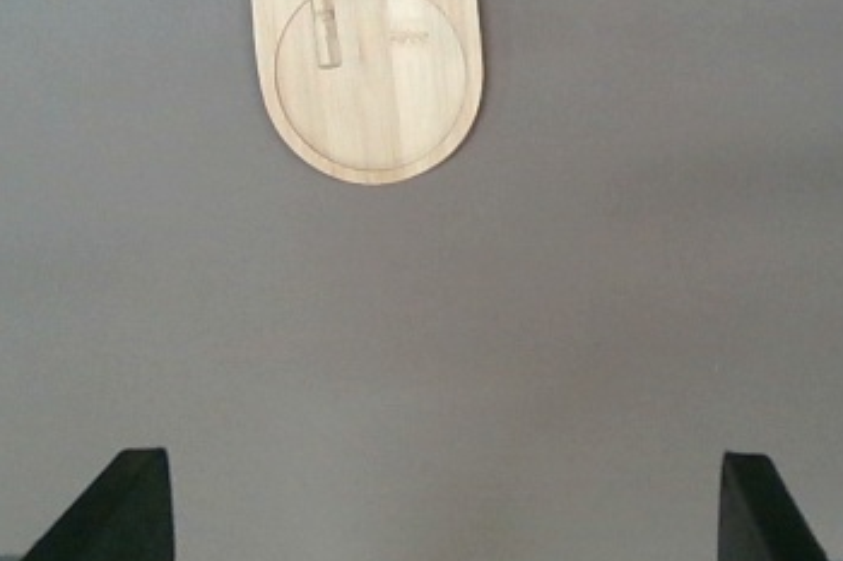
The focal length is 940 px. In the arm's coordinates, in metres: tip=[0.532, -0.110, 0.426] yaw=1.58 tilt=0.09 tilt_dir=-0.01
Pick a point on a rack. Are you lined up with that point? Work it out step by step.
Rack: pixel (357, 15)
Spot straight below the gripper: (488, 128)
Gap right in the picture ≈ -0.077 m
Gap up in the picture ≈ 0.074 m
Picture right, in the arm's axes = (cos(yaw), sin(yaw)) = (cos(1.58), sin(1.58)) = (-0.009, 1.000)
Picture up, in the arm's axes = (-sin(yaw), cos(yaw)) = (-1.000, -0.009)
Move = gap right × picture right + gap up × picture up = -0.077 × (-0.009, 1.000) + 0.074 × (-1.000, -0.009) = (-0.073, -0.078) m
Goal = tip + move = (0.532, -0.110) + (-0.073, -0.078) = (0.459, -0.188) m
Distance to move = √((-0.073)² + (-0.078)²) = 0.107 m
Lined up (within 0.02 m)? 0.107 ≥ 0.02, so no
